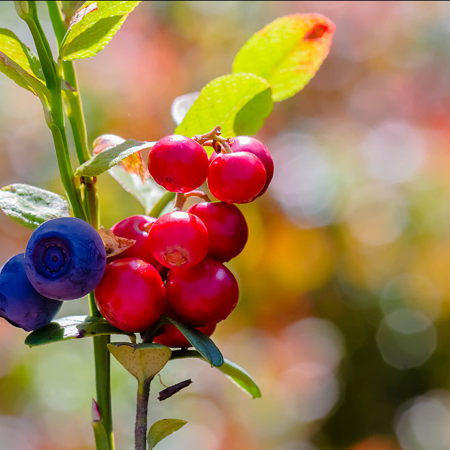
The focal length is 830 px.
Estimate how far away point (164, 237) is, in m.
0.081
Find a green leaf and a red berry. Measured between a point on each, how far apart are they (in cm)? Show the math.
Green leaf: pixel (287, 52), depth ≈ 9.9 cm
Red berry: pixel (130, 294), depth ≈ 8.0 cm
Gap across the image ≈ 3.3 cm
Depth gap = 9.9 - 8.0 = 1.9 cm
Distance = √(gap across the image² + depth gap²) = √(3.3² + 1.9²) = 3.8 cm
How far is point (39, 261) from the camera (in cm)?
8.2
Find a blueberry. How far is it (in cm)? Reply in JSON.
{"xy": [65, 258], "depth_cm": 7.9}
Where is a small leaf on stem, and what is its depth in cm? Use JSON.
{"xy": [70, 330], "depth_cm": 8.1}
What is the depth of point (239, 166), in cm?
8.2
